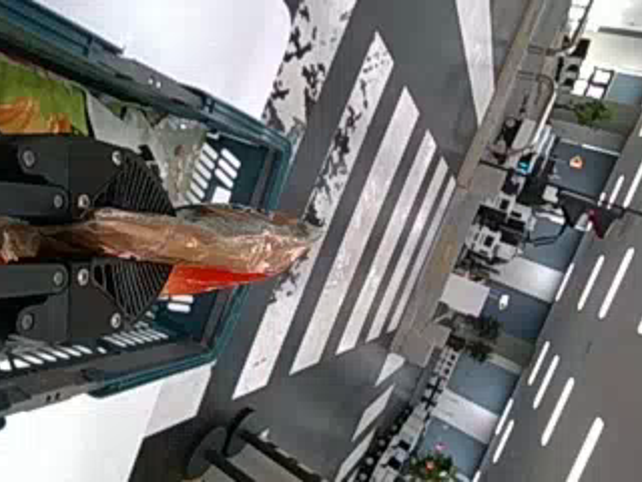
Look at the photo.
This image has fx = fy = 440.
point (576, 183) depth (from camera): 12834 mm.
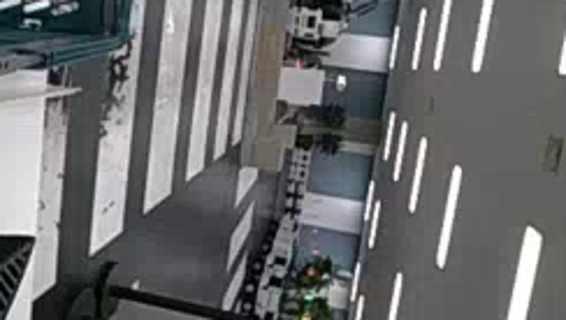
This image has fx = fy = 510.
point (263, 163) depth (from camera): 6834 mm.
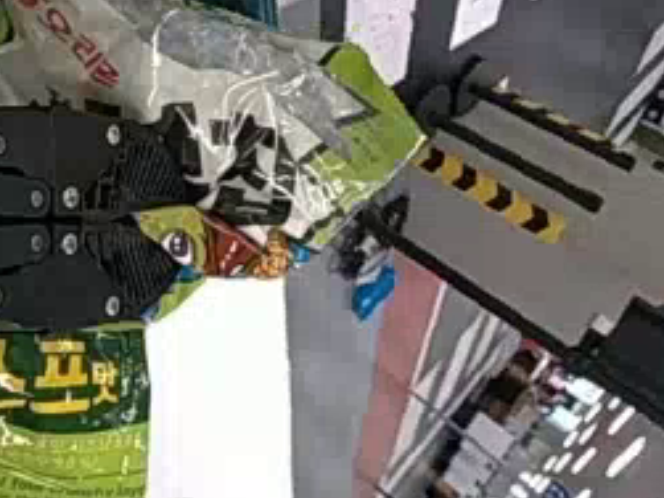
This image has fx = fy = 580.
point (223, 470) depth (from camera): 1129 mm.
